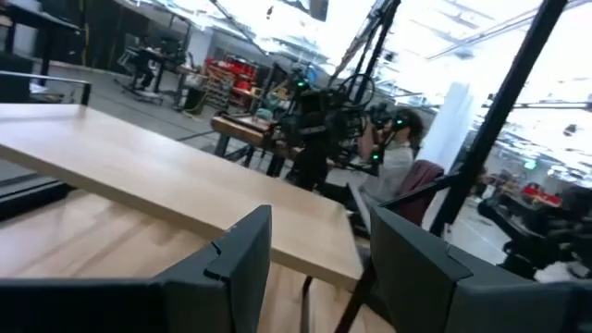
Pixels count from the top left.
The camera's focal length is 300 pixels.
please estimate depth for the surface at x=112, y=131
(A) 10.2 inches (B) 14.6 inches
(B)
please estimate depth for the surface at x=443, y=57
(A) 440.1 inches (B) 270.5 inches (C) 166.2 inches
(C)
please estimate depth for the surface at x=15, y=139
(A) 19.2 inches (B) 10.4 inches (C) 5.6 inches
(B)
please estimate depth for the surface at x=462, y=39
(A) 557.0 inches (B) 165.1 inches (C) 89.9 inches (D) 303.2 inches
(B)
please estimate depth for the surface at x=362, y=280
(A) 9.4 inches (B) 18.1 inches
(A)
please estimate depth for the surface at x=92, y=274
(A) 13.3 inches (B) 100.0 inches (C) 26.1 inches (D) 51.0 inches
(A)
